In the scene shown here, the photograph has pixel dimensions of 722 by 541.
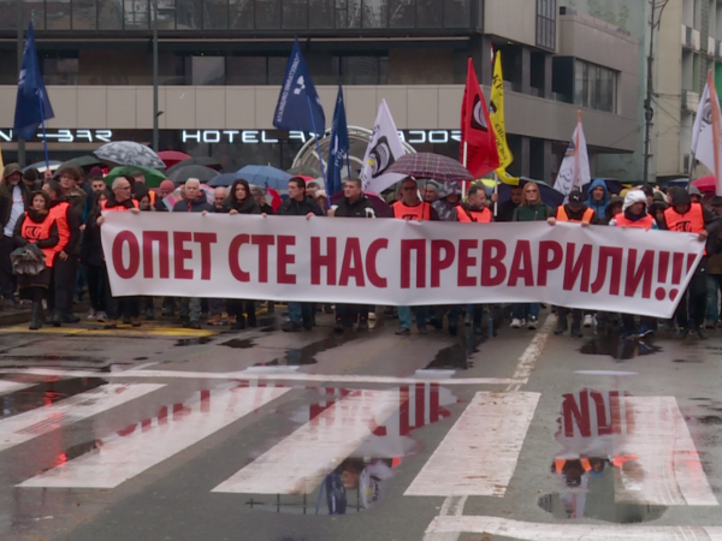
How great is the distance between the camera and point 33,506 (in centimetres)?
672

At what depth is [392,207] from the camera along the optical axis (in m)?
16.4

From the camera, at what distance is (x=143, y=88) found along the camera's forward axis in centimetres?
5191

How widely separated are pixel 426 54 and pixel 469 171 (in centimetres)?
3466

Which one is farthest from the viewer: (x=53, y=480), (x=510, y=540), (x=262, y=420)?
(x=262, y=420)

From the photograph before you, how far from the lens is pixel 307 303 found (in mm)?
15946

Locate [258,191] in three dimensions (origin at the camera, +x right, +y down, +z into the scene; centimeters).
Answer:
(-137, -105, 1765)

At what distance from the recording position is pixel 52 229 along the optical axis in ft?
51.1

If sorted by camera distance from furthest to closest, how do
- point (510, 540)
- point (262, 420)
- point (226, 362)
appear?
point (226, 362), point (262, 420), point (510, 540)

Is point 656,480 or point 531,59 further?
point 531,59

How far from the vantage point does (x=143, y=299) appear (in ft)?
58.0

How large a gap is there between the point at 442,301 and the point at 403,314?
0.52 metres

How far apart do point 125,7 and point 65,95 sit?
13.8 feet

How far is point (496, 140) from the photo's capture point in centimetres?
1930

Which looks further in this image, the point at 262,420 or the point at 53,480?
the point at 262,420

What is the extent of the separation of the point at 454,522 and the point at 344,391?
4538 millimetres

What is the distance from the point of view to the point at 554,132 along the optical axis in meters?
57.4

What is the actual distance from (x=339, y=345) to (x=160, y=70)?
1570 inches

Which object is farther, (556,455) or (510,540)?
(556,455)

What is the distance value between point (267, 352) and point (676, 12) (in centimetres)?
6805

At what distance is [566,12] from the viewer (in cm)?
6026

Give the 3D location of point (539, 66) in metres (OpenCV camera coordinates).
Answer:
(7.82, -8.92, 57.83)

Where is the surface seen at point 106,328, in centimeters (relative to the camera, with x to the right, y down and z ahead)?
(-301, 69, 1581)
